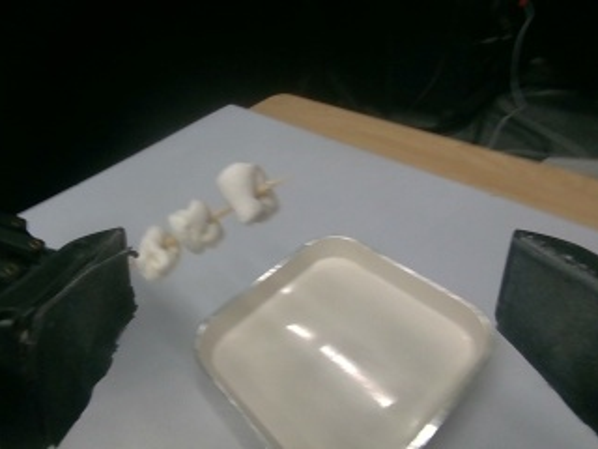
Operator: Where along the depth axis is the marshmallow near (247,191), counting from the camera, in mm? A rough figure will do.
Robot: 169 mm
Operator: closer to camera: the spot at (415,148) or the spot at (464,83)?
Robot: The spot at (415,148)
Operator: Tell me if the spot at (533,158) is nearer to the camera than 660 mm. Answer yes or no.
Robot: No
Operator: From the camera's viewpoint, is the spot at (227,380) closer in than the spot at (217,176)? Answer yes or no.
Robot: Yes
